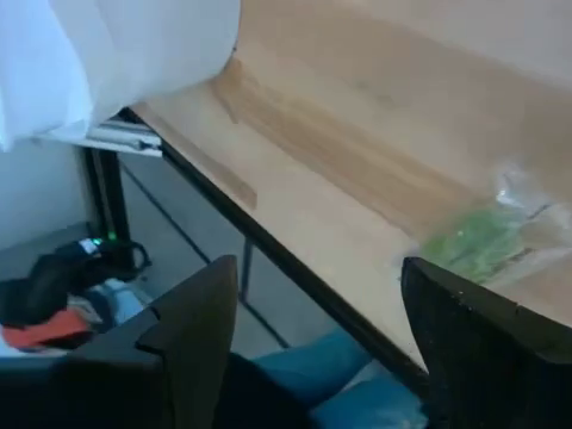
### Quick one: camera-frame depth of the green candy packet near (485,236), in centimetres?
14.2 centimetres

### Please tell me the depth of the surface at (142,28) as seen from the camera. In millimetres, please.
168 millimetres

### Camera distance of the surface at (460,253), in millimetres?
152 millimetres

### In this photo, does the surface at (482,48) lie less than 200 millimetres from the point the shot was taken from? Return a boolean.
True

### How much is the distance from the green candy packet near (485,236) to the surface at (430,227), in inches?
0.9 inches

